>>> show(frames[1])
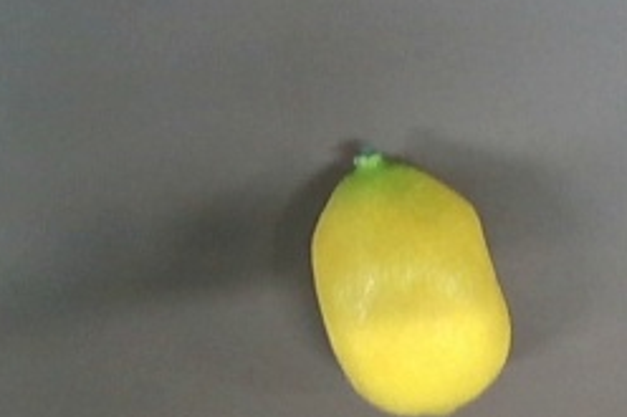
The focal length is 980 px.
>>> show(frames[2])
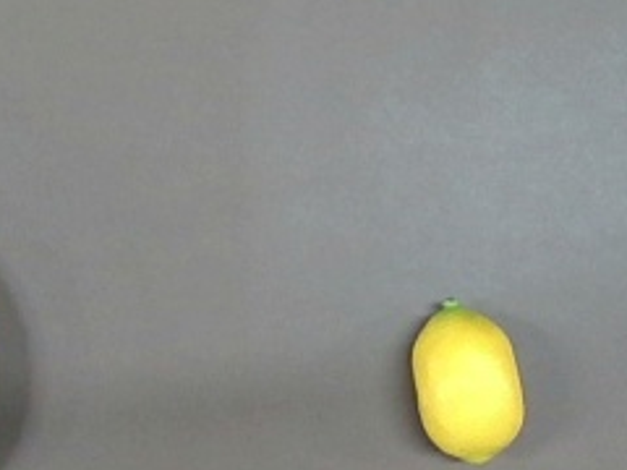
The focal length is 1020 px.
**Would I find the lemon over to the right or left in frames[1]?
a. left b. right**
b

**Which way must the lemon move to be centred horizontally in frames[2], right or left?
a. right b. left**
b

